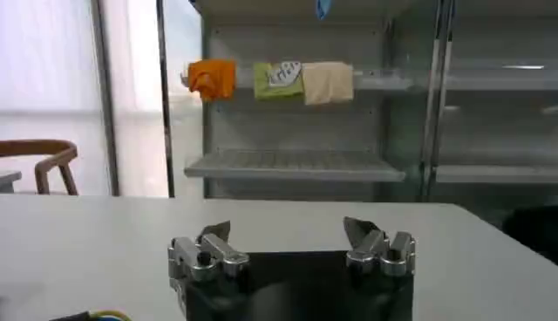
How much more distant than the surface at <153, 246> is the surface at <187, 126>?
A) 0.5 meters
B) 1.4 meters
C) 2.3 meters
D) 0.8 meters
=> D) 0.8 meters
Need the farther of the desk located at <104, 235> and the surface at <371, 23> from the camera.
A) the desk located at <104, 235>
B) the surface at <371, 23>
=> B) the surface at <371, 23>
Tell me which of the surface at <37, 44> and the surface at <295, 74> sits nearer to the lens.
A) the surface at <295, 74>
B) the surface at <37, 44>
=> A) the surface at <295, 74>
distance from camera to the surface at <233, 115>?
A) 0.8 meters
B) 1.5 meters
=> B) 1.5 meters
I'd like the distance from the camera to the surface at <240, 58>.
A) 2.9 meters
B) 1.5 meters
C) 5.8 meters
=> B) 1.5 meters
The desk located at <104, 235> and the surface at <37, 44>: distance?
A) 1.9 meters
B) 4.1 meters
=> A) 1.9 meters
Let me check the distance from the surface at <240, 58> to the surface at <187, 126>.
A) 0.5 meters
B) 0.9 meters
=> A) 0.5 meters
